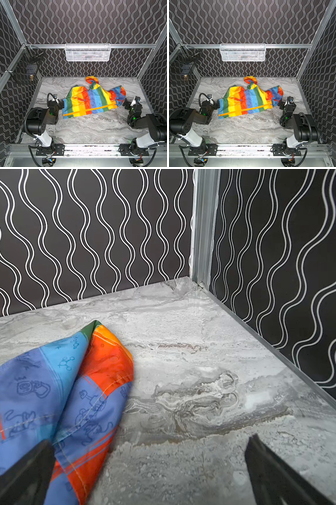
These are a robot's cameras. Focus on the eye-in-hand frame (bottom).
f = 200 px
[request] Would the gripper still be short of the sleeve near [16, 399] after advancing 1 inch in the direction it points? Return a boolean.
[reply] true
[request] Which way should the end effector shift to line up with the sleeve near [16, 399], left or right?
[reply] left
